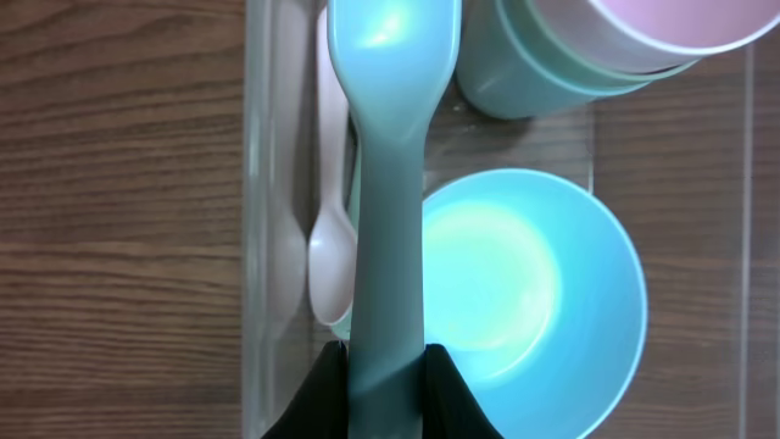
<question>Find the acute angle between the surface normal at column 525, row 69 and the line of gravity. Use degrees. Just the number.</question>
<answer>83</answer>
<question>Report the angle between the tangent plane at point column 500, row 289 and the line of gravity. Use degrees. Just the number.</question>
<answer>80</answer>
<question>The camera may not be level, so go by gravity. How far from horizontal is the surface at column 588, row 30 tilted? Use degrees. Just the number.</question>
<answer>86</answer>
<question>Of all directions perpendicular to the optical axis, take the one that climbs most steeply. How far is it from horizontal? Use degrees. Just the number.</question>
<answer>8</answer>
